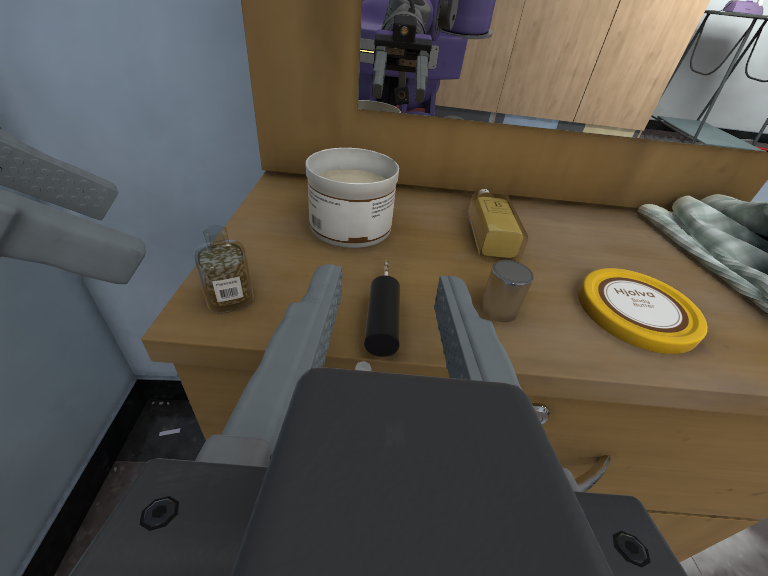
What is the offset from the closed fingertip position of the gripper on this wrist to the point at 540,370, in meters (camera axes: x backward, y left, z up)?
(-0.023, -0.078, -0.043)

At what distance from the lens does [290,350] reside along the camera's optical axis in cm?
10.4

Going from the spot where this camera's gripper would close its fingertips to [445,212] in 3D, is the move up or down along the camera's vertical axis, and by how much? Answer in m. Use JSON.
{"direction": "up", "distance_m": 0.064}

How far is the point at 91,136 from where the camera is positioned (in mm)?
569

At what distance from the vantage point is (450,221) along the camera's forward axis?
12.06 inches

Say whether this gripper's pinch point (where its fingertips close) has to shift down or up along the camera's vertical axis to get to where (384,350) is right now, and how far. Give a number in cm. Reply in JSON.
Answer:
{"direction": "down", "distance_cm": 3.2}

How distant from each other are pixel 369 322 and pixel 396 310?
1.7cm

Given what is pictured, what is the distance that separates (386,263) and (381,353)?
0.068 m

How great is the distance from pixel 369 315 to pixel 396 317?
0.55 inches

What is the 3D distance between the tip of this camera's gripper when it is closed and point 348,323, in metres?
0.047

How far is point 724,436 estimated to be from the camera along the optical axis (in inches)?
8.84

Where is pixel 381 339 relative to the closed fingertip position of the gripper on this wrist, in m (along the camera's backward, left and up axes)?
(-0.012, 0.004, -0.025)

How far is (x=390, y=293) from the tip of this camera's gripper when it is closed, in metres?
0.033

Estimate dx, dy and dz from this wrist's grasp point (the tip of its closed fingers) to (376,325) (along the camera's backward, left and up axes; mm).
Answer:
(-14, 6, -19)

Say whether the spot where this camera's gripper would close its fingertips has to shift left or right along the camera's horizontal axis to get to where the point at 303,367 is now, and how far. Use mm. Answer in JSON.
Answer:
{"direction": "left", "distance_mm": 24}

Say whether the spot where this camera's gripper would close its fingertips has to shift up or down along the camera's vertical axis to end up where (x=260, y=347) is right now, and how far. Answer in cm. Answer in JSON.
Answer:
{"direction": "down", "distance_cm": 3.0}

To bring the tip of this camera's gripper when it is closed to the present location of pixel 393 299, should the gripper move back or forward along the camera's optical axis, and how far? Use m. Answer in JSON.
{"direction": "forward", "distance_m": 0.031}

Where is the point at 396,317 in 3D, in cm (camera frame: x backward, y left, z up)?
(-19.1, -0.6, -1.5)

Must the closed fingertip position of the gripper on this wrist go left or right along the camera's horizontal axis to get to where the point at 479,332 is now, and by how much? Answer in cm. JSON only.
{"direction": "right", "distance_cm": 2.9}

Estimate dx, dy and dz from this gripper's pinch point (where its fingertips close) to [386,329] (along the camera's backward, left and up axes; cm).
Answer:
(-1.1, 0.1, -2.0)
